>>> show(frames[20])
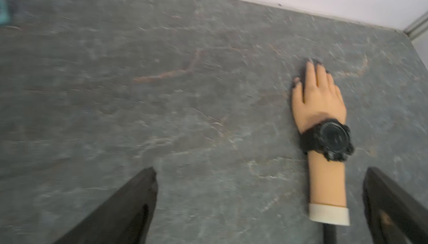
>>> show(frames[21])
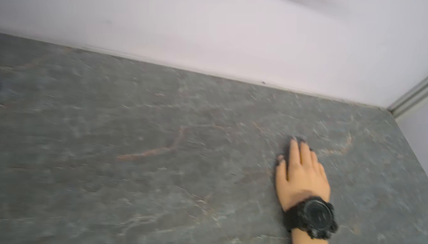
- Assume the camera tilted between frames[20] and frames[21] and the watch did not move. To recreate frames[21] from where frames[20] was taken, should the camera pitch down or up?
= up
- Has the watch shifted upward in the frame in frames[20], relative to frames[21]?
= yes
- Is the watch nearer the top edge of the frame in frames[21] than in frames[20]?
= no
